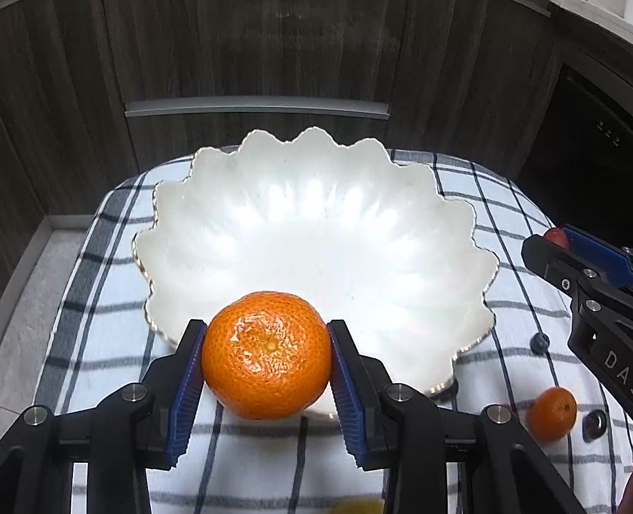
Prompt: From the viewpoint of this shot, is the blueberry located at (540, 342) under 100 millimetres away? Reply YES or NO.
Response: NO.

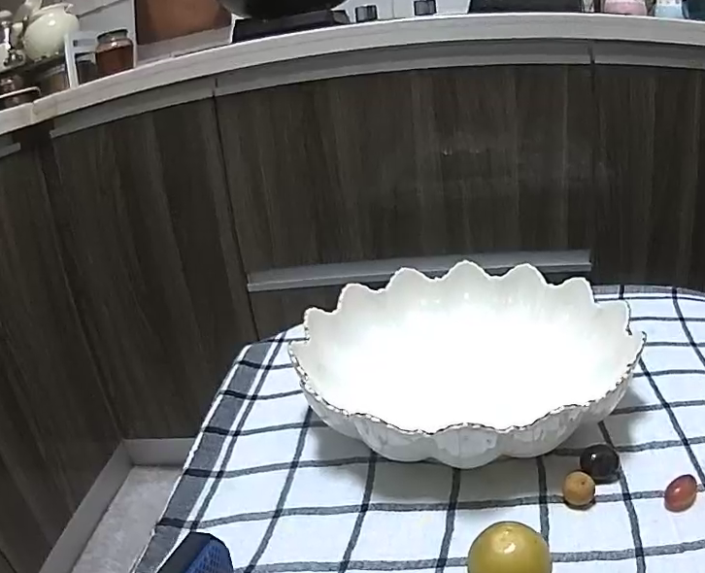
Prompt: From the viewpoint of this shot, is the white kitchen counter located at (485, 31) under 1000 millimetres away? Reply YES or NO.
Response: YES.

